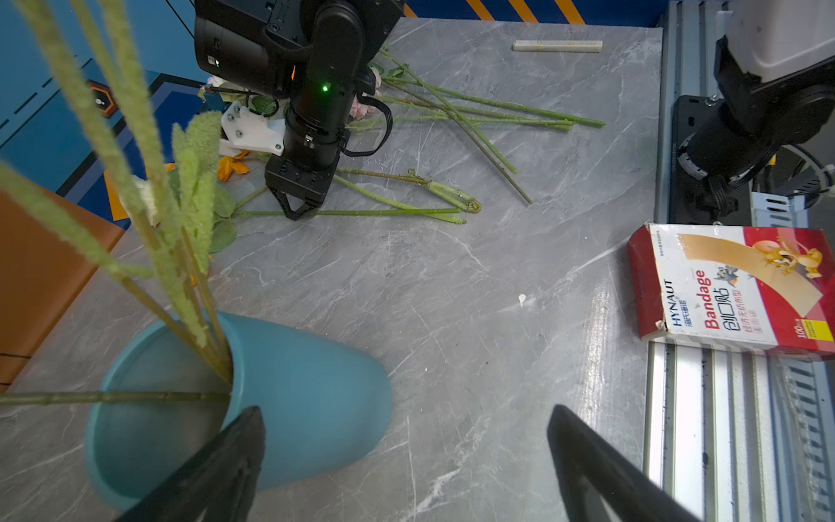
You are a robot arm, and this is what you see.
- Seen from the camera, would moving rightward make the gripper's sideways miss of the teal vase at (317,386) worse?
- Yes
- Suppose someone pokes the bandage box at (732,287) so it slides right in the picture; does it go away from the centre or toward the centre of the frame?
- Away from the centre
